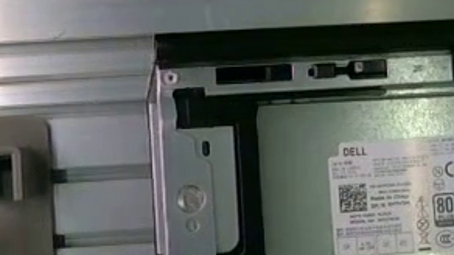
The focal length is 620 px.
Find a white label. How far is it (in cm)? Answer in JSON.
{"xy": [429, 192], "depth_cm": 22.4}
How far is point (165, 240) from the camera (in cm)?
21.1
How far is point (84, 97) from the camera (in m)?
0.382
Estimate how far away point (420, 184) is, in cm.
22.4
